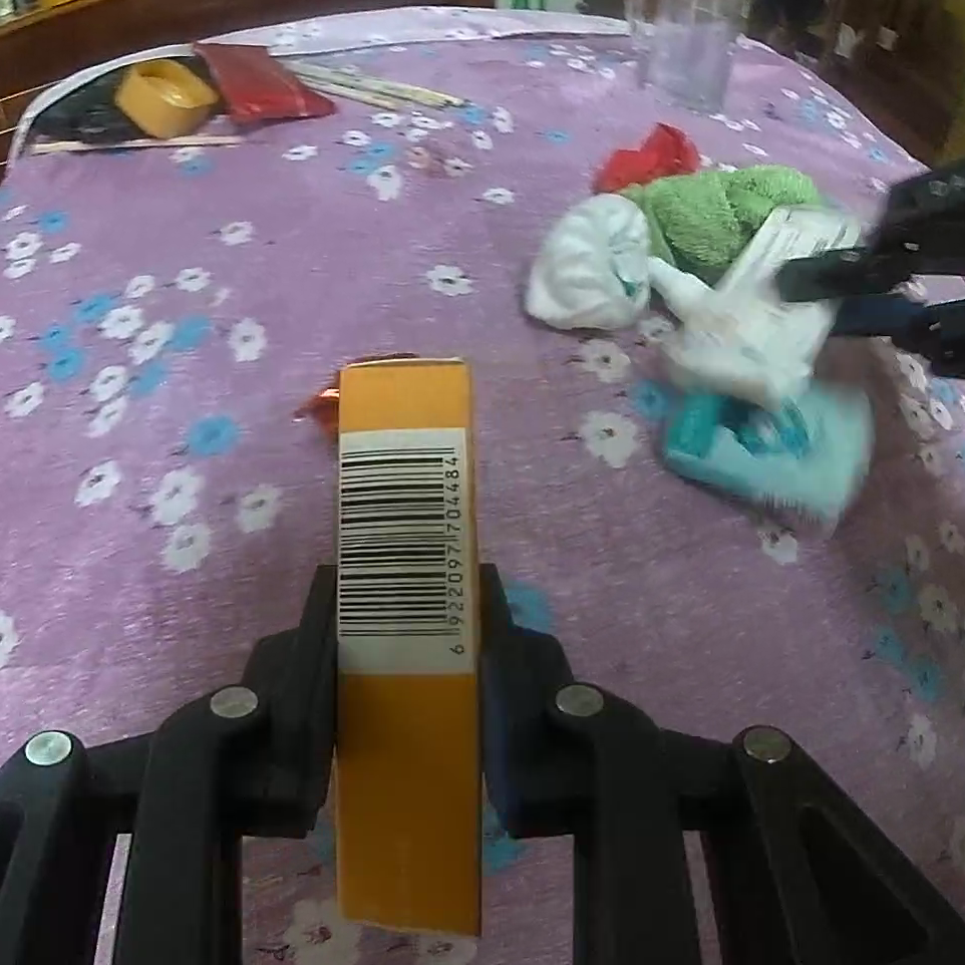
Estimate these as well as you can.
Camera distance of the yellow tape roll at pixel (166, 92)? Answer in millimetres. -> 391 millimetres.
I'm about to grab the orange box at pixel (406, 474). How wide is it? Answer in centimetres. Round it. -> 2 centimetres.
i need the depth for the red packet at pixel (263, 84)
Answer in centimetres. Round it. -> 42 centimetres.
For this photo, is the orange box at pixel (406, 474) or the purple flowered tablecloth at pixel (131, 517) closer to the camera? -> The orange box.
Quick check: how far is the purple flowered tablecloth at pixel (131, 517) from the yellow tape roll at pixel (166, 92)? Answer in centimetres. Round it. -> 34 centimetres.
